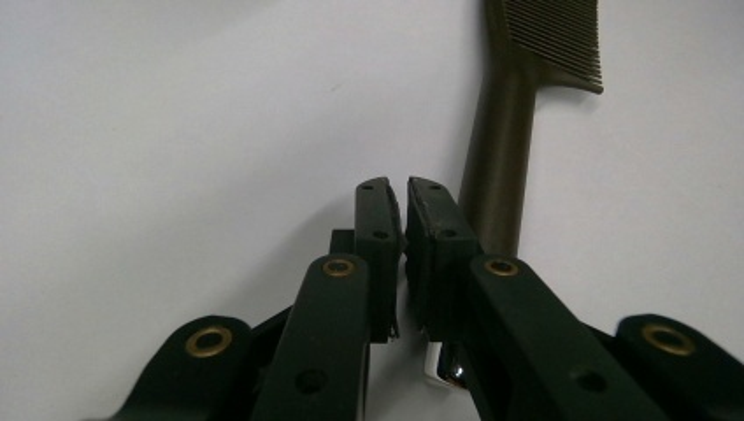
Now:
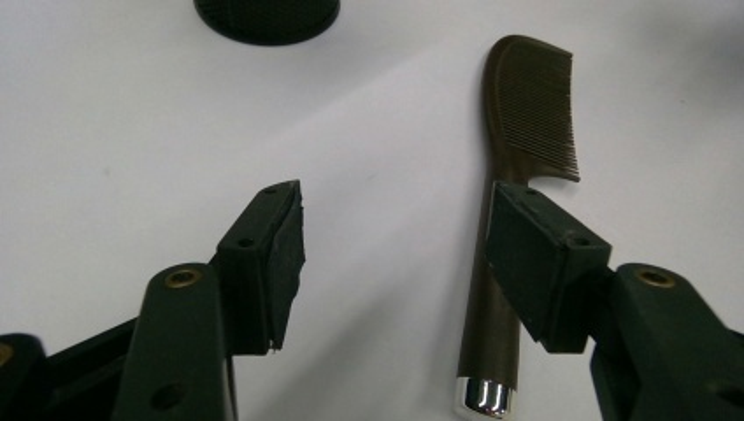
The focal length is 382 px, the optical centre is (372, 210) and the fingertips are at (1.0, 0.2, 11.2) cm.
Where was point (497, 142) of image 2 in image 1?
[498, 40]
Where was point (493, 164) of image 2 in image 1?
[494, 69]
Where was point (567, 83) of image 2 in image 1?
out of view
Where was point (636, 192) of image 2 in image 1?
[671, 107]
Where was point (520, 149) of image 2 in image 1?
[528, 51]
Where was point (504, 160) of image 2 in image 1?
[506, 63]
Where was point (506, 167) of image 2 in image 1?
[509, 73]
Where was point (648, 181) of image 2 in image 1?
[687, 94]
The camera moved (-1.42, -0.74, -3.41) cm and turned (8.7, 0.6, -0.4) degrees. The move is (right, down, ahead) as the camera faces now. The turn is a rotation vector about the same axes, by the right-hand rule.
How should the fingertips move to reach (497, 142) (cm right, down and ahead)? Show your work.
In image 1: (498, 40)
Lens distortion: small
Corrected for the turn = (498, 40) rotated by (-8.7, -0.6, 0.4) degrees = (488, 107)
Shift in y = 107 - 142 = -35 px
Pixels from centre = 107 - 210 = -103 px
Depth = (focal length × move down - pixels from centre × move ahead) / shift = (382 × (-0.74) - (-103) × (-3.41)) / (-35) = (-282.68 - 351.23) / (-35) = -633.91 / (-35) = 18.1 cm
Right of the camera = (x - centre x) × depth / focal length = (497 - 372) × 18.1 / 382 = 5.9 cm
Down from the camera = (y - centre y) × depth / focal length = (142 - 210) × 18.1 / 382 = -3.2 cm
From the fingertips = (right, down, depth) - fingertips = (5.9, -3.2, 18.1) - (1.0, 0.2, 11.2) = (4.9, -3.4, 6.9) cm
Is that point where the fingertips would close? no
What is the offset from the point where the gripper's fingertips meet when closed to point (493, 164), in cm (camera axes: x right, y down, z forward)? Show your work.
In image 1: (494, 69)
Lens distortion: small
Corrected for the turn = (494, 69) rotated by (-8.7, -0.6, 0.4) degrees = (485, 133)
Shift in y = 133 - 164 = -31 px
Pixels from centre = 133 - 210 = -77 px
Depth = (focal length × move down - pixels from centre × move ahead) / shift = (382 × (-0.74) - (-77) × (-3.41)) / (-31) = (-282.68 - 262.57) / (-31) = -545.25 / (-31) = 17.6 cm
Right of the camera = (x - centre x) × depth / focal length = (493 - 372) × 17.6 / 382 = 5.6 cm
Down from the camera = (y - centre y) × depth / focal length = (164 - 210) × 17.6 / 382 = -2.1 cm
From the fingertips = (right, down, depth) - fingertips = (5.6, -2.1, 17.6) - (1.0, 0.2, 11.2) = (4.6, -2.3, 6.4) cm
Is that point where the fingertips would close? no
